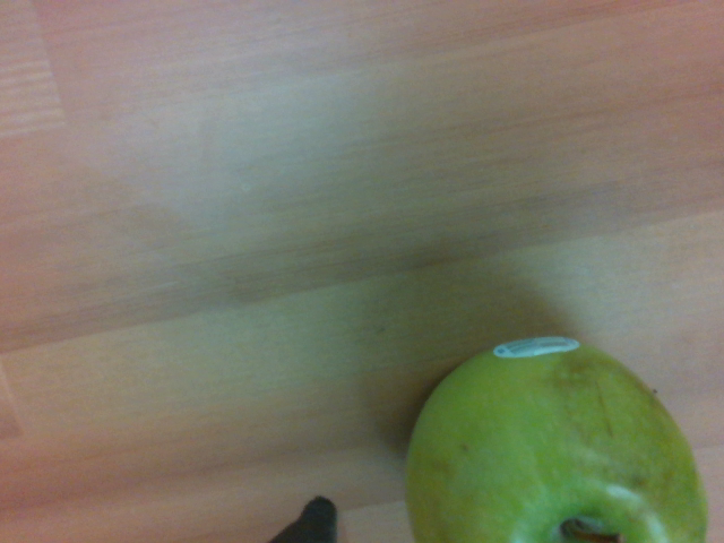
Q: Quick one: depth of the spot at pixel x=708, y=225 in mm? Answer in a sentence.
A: The distance from the camera to the spot at pixel x=708, y=225 comes out to 180 mm.
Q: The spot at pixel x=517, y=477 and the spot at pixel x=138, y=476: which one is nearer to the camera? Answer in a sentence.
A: Between the spot at pixel x=517, y=477 and the spot at pixel x=138, y=476, the one more in the foreground is the spot at pixel x=517, y=477.
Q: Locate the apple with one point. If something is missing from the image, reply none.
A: x=554, y=446
